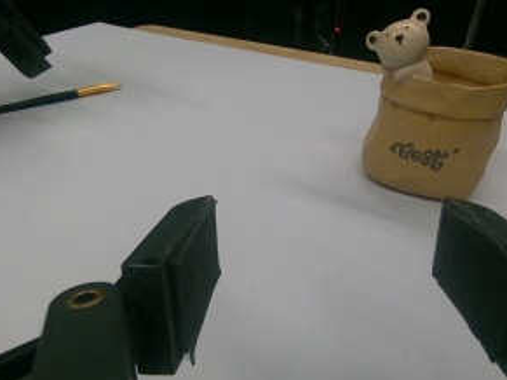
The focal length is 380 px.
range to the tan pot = 21.8 centimetres.
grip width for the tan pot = 7.2 centimetres.
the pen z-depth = 39.0 centimetres.
